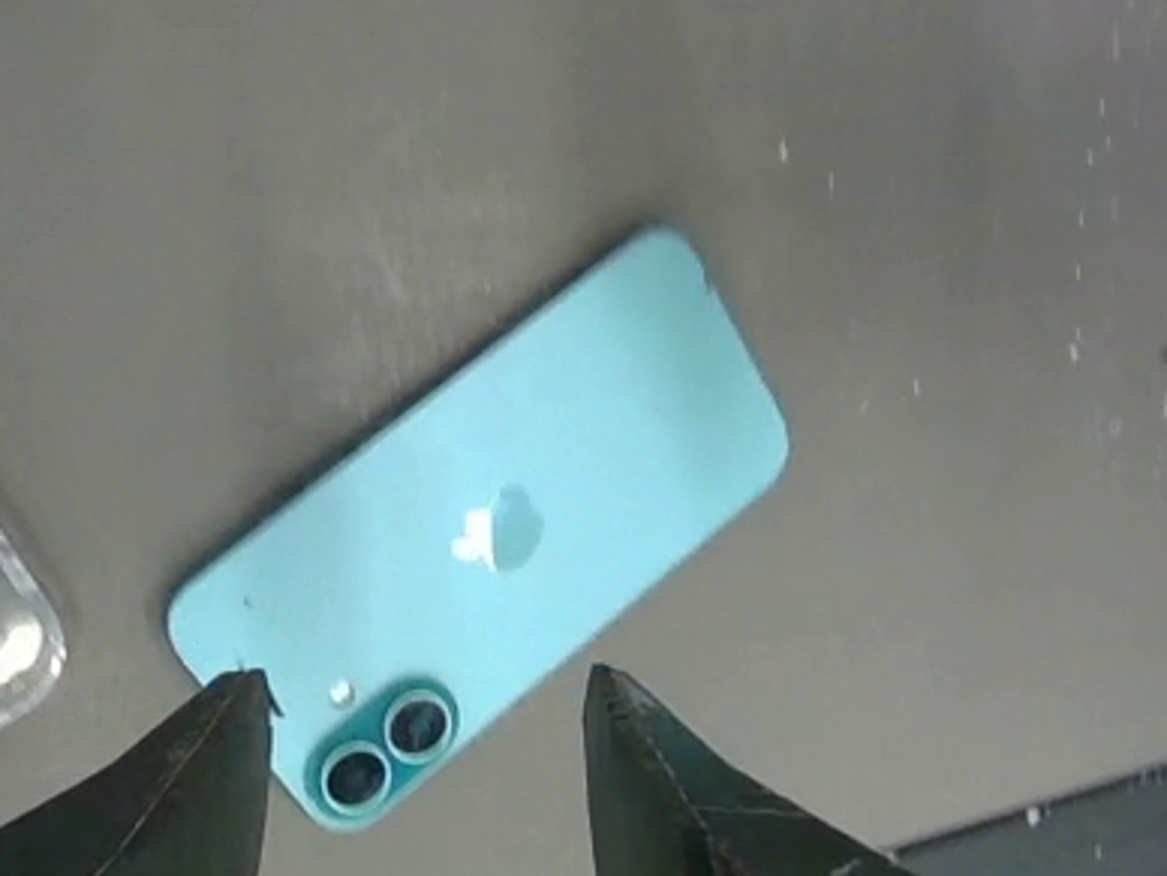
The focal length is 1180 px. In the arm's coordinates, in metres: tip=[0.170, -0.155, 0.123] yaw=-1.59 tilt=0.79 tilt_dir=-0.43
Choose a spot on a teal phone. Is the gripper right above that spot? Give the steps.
Teal phone: pixel (482, 537)
Spot straight below the gripper: (239, 564)
Gap right in the image ≈ 0.055 m
Gap up in the image ≈ 0.002 m
Image right, in the arm's axes = (cos(yaw), sin(yaw)) = (cos(-1.59), sin(-1.59)) = (-0.019, -1.000)
Image up, in the arm's axes = (-sin(yaw), cos(yaw)) = (1.000, -0.019)
Move = gap right × image right + gap up × image up = 0.055 × (-0.019, -1.000) + 0.002 × (1.000, -0.019) = (0.001, -0.055) m
Goal = tip + move = (0.170, -0.155) + (0.001, -0.055) = (0.171, -0.210) m
Distance to move = √(0.001² + (-0.055)²) = 0.055 m
Lined up (within 0.02 m)? 0.055 ≥ 0.02, so no
